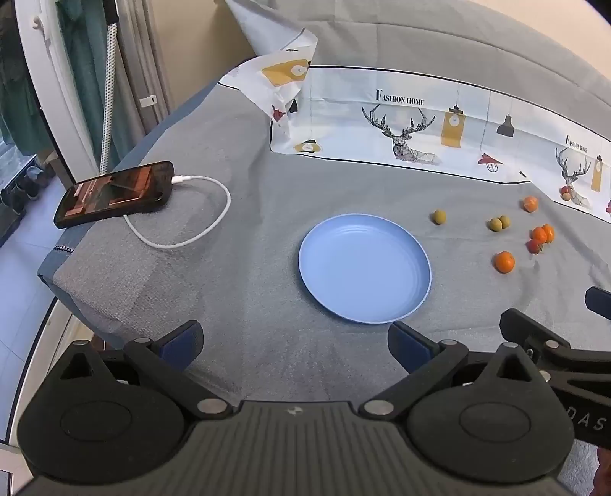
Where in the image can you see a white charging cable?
(199, 237)

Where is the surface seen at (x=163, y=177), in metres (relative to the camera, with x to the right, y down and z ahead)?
(-0.152, -0.088, 0.288)

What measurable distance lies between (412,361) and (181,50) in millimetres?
1065

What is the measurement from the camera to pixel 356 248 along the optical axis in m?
0.434

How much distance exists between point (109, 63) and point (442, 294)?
0.850m

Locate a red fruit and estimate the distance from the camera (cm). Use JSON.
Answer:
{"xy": [535, 246], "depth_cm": 42.1}

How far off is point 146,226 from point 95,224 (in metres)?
0.064

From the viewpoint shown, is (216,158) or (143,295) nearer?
(143,295)

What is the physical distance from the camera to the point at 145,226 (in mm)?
265

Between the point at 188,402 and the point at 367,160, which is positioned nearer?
the point at 188,402

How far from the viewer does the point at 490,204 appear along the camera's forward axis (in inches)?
20.09

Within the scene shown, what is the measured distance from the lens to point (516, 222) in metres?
0.478

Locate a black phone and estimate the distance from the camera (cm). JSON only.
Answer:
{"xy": [114, 193], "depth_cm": 27.2}

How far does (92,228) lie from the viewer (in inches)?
9.76

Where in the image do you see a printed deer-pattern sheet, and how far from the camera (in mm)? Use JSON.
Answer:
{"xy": [401, 126], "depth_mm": 641}

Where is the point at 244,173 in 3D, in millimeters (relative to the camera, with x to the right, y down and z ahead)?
(-80, -124, 410)

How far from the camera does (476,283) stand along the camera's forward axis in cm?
39.4

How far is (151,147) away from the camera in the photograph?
348 millimetres

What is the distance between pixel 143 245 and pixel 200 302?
91 millimetres

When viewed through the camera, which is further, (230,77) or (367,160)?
(367,160)

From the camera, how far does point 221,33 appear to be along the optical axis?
66.7 centimetres

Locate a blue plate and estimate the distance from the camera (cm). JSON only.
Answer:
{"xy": [364, 301], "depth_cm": 37.9}
